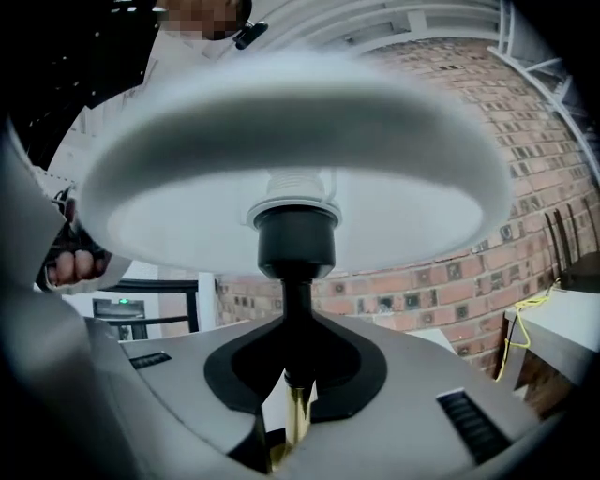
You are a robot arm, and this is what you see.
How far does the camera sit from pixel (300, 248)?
Approx. 8.3 cm

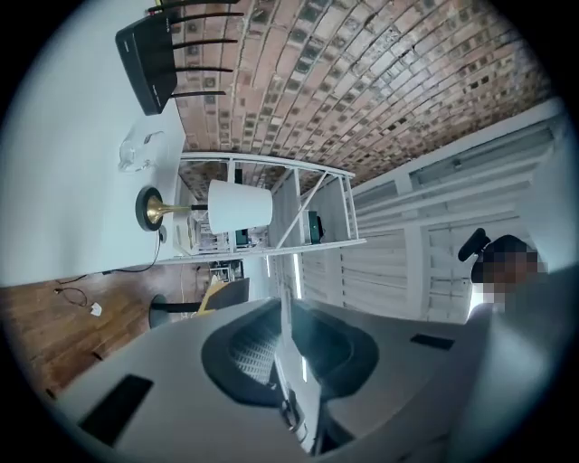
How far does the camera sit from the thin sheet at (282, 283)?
Approx. 514.3 cm

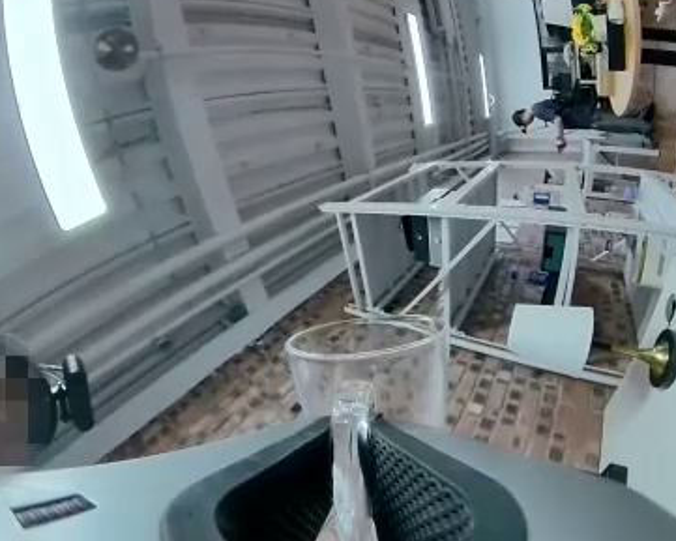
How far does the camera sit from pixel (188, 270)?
Approx. 210.3 cm

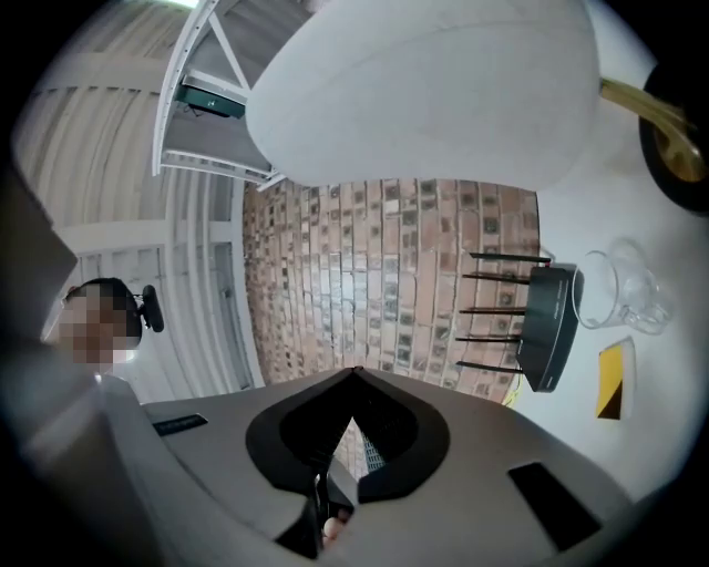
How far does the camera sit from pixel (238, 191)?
Approx. 130.3 cm

